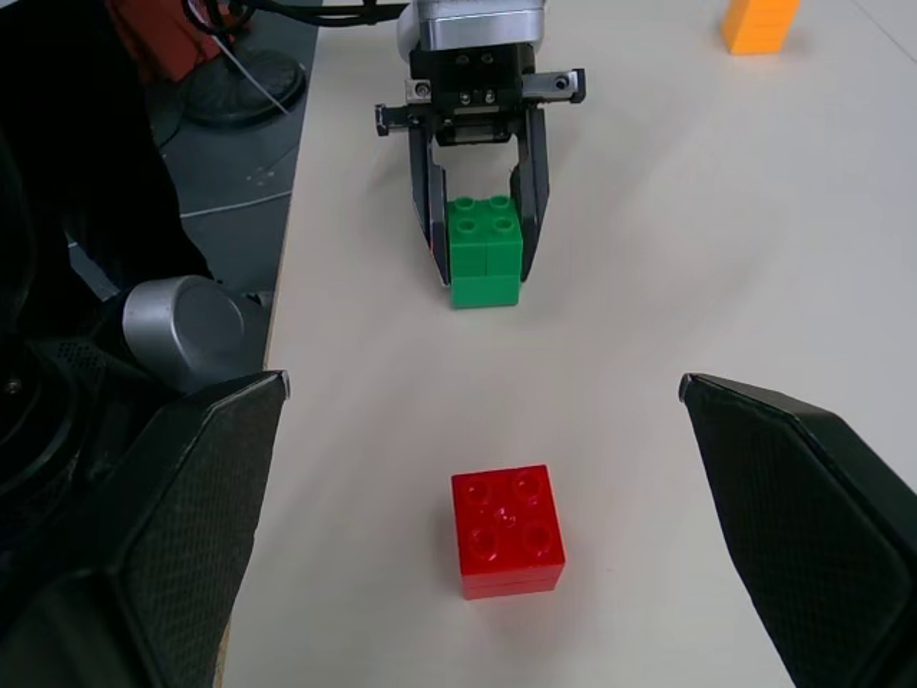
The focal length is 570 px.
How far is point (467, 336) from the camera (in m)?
0.251
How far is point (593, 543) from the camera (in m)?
0.196
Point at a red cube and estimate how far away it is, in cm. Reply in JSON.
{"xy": [506, 531], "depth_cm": 16.6}
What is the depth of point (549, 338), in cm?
24.8
